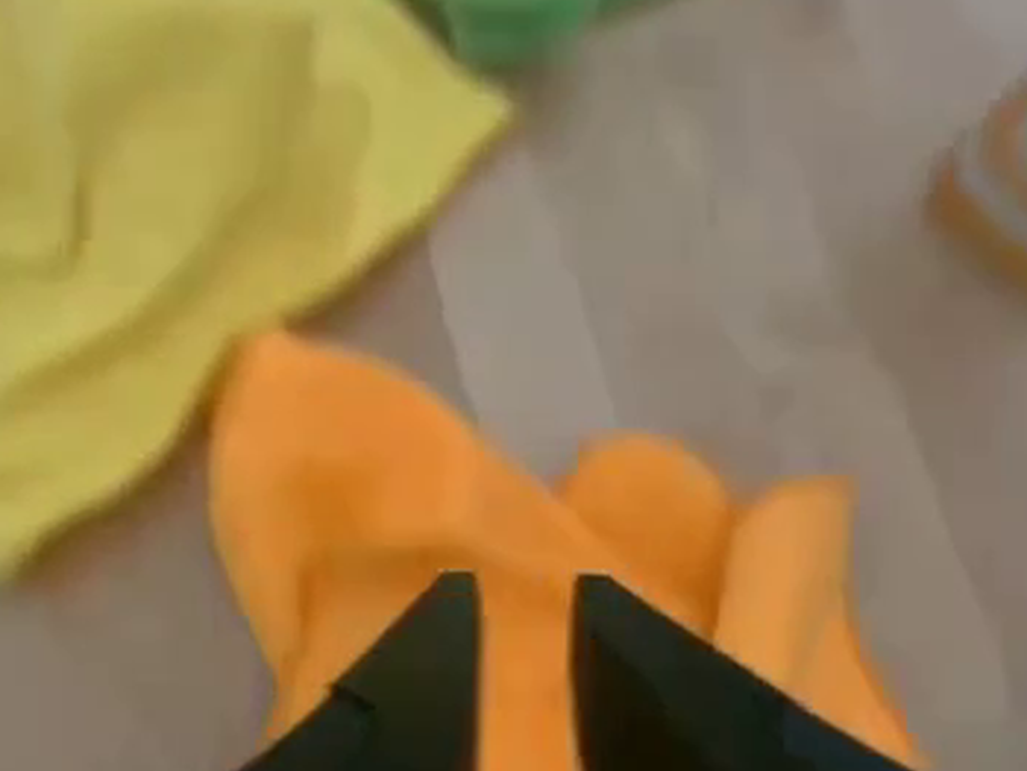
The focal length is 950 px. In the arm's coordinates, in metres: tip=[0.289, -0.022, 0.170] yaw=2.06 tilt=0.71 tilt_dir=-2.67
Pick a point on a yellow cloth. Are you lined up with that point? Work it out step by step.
Yellow cloth: pixel (174, 130)
Spot straight below the gripper: (467, 715)
Gap right in the image ≈ -0.088 m
Gap up in the image ≈ 0.160 m
Image right, in the arm's axes = (cos(yaw), sin(yaw)) = (cos(2.06), sin(2.06)) = (-0.470, 0.883)
Image up, in the arm's axes = (-sin(yaw), cos(yaw)) = (-0.883, -0.470)
Move = gap right * image right + gap up * image up = -0.088 * (-0.470, 0.883) + 0.160 * (-0.883, -0.470) = (-0.100, -0.153) m
New position = tip + move = (0.289, -0.022) + (-0.100, -0.153) = (0.189, -0.175) m
Length of the move = sqrt((-0.100)^2 + (-0.153)^2) = 0.183 m
Lined up (within 0.02 m)? 0.183 >= 0.02, so no
